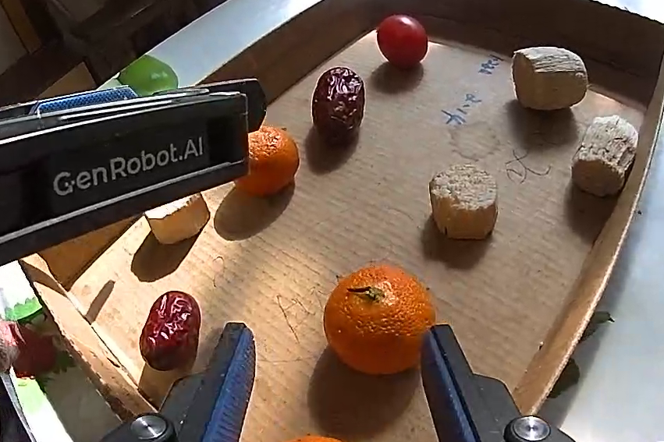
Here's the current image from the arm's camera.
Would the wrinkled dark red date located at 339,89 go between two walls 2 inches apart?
Yes.
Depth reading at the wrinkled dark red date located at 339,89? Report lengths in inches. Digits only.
9.0
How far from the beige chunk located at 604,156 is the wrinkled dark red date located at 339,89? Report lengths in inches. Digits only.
5.0
